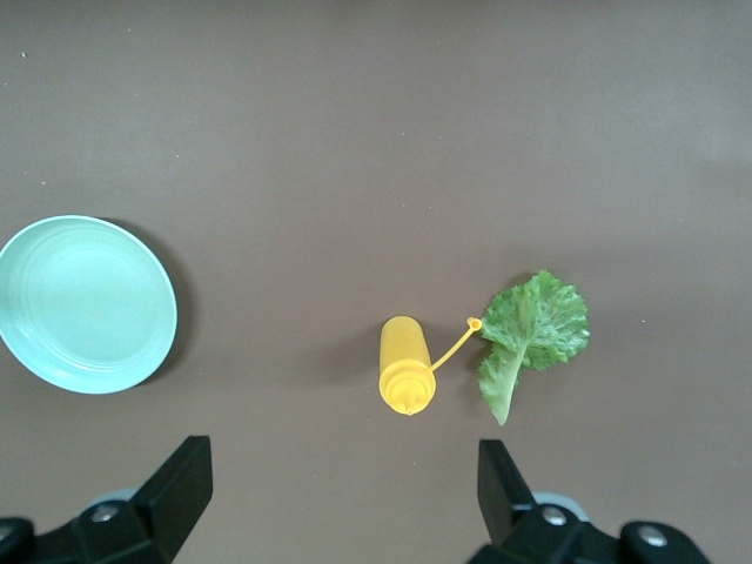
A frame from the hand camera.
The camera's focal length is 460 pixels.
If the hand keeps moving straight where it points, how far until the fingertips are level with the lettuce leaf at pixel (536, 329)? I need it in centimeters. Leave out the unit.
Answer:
32.9
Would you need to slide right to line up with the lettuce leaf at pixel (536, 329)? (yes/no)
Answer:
Yes
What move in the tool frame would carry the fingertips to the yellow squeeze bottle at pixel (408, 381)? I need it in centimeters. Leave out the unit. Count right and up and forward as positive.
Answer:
(3.6, -4.3, 20.1)
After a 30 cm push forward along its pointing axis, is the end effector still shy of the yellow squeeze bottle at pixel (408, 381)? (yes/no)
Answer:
No
